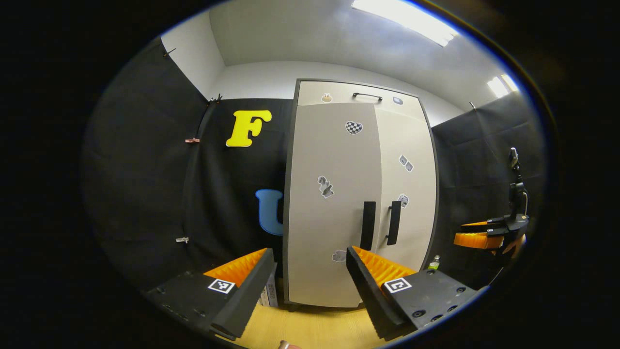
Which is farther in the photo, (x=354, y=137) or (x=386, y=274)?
(x=354, y=137)

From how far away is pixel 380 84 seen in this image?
4.502 ft

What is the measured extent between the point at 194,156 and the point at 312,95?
774mm

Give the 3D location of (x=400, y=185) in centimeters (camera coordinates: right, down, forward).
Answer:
(28.9, 3.3, 43.2)

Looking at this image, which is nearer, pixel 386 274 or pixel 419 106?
pixel 386 274

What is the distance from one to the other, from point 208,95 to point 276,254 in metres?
1.708

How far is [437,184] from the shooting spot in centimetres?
41.9

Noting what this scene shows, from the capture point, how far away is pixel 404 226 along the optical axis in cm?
40.8

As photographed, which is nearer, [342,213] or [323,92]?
[342,213]

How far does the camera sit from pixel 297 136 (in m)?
0.457

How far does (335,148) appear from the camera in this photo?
42.4 cm

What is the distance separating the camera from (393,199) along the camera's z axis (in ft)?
1.390

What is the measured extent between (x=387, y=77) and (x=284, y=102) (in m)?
1.527

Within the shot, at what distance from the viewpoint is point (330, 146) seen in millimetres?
428

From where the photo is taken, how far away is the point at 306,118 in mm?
461

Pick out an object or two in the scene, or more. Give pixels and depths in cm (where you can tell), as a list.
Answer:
- booth wall [145, 169]
- shoe cabinet [334, 194]: 40.5 cm
- door handles [367, 225]

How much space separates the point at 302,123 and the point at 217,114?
782 mm

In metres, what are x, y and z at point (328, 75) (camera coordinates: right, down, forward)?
(0.203, -1.234, 1.320)
